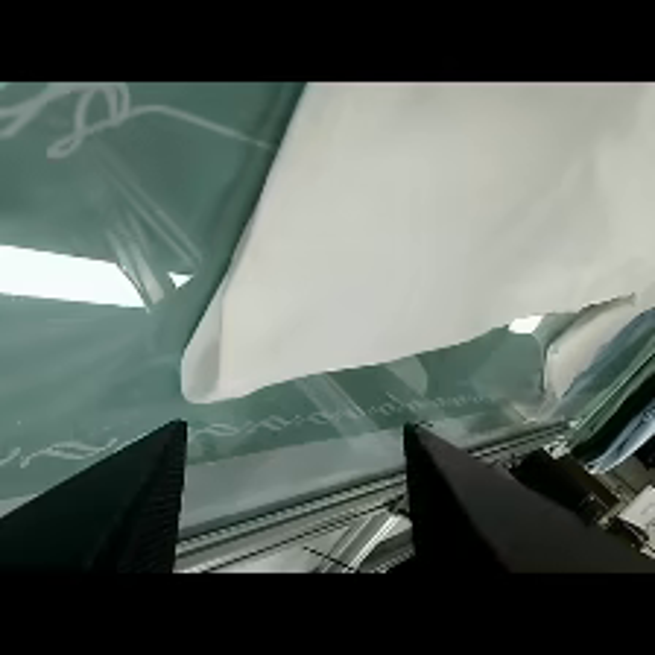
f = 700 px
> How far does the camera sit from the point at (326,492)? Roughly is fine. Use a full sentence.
The z-distance from the camera to the point at (326,492) is 42cm.
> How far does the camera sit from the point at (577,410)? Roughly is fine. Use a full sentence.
The z-distance from the camera to the point at (577,410) is 80cm.
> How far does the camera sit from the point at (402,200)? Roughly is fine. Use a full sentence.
The z-distance from the camera to the point at (402,200) is 26cm.
